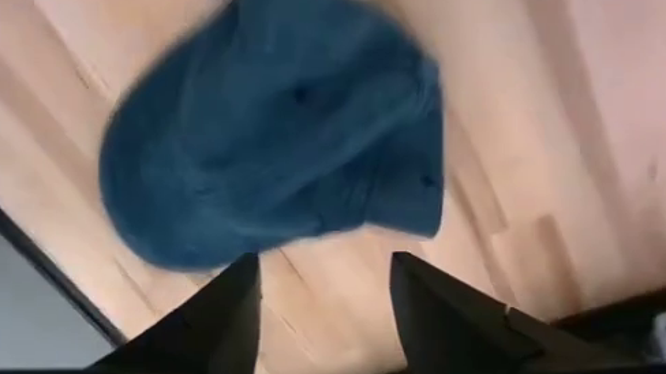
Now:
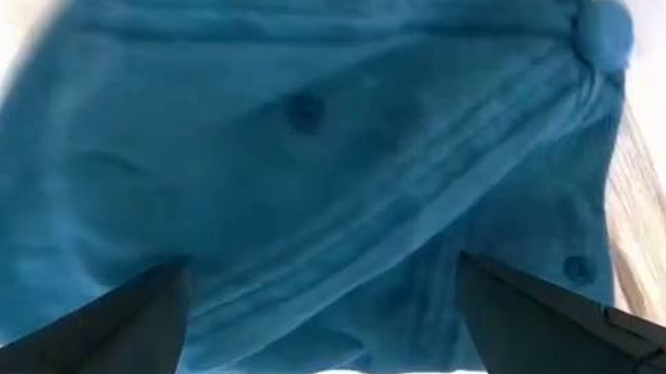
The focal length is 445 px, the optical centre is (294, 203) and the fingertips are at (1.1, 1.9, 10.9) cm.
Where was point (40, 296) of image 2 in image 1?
[156, 192]
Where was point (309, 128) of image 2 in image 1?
[302, 101]
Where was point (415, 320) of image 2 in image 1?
[347, 198]
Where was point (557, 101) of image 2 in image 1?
[407, 96]
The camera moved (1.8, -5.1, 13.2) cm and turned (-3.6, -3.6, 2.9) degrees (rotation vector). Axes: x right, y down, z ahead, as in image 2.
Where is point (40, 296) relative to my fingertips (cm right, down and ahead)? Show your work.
Match in image 1: (156, 192)
Lens distortion: small
Without the rotation = (156, 192) rotated by (3.6, 3.6, -2.9) degrees = (185, 171)
Disparity in x = 185 - 40 = 145 px
Pixels from centre = 185 - 294 = -109 px
Depth = (focal length * move right - pixels from centre * move ahead) / disparity = (445 * 1.8 - (-109) * 13.2) / 145 = (801 - (-1438.8)) / 145 = 2239.8 / 145 = 15.4 cm
Right of the camera = (x - centre x) * depth / focal length = (40 - 294) * 15.4 / 445 = -8.8 cm
Down from the camera = (y - centre y) * depth / focal length = (296 - 203) * 15.4 / 445 = 3.2 cm
Offset = (right, down, depth) - fingertips = (-8.8, 3.2, 15.4) - (1.1, 1.9, 10.9) = (-9.9, 1.3, 4.5) cm
Between the fingers? no
